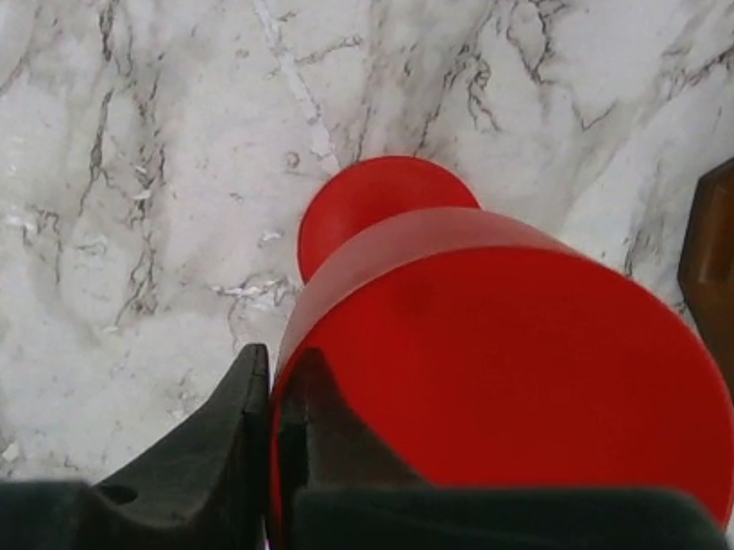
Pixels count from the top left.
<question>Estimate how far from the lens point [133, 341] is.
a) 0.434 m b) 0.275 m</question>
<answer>b</answer>
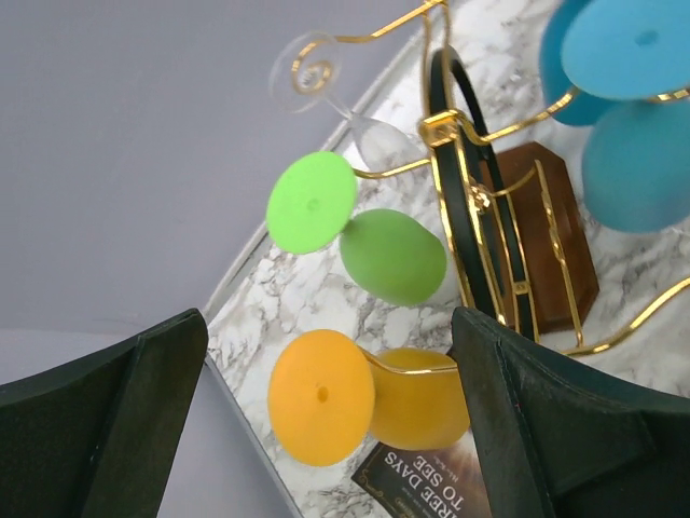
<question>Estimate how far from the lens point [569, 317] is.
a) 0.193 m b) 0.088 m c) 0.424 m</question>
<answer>c</answer>
